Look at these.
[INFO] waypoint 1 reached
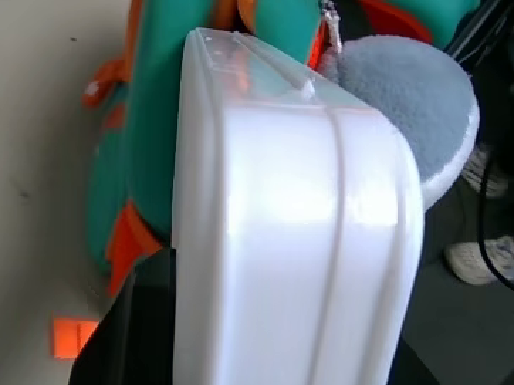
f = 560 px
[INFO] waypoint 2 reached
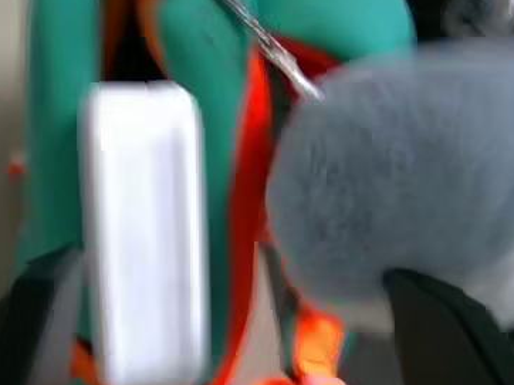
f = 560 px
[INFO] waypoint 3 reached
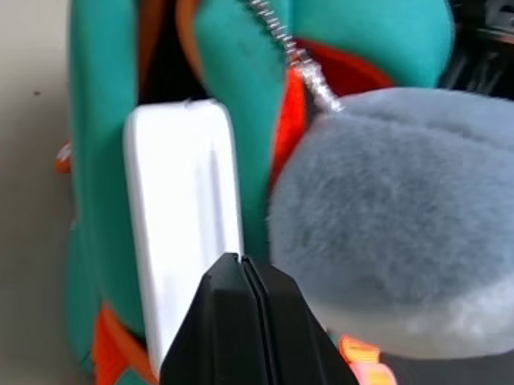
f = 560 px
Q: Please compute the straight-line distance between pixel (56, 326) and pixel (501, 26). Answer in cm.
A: 26.2
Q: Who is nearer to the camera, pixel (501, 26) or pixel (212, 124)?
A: pixel (212, 124)
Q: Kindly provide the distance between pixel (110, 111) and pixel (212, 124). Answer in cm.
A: 3.1
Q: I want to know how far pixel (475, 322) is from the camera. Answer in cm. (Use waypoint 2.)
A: 9.9
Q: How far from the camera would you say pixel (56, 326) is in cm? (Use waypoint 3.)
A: 30.7
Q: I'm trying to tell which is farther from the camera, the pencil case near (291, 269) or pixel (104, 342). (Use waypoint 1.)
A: pixel (104, 342)
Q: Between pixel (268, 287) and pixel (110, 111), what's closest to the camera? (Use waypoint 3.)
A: pixel (268, 287)
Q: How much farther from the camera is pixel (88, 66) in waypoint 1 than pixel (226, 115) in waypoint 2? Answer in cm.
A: 28.8
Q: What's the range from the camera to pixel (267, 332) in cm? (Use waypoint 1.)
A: 6.9
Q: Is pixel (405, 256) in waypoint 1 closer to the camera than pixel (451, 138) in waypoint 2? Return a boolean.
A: true
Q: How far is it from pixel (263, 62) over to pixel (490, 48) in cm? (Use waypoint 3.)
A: 12.1
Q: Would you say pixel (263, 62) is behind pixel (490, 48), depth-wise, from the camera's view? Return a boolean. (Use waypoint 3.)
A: false
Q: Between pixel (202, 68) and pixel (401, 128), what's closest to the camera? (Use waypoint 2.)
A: pixel (401, 128)
